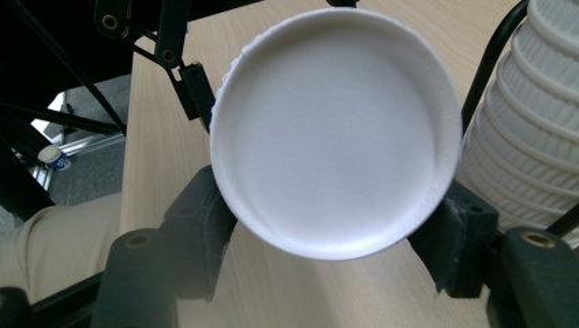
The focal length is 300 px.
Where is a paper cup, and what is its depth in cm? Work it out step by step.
Location: (335, 140)
Edges: (210, 133), (459, 133)
Size in the image = 459 - 210 = 249 px
True size: about 6.0 cm
Depth = focal length * true size / size in the image = 300 * 6.0 / 249 = 7.2 cm
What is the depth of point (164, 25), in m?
0.116
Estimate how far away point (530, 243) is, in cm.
6.2
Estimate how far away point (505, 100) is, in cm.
13.5
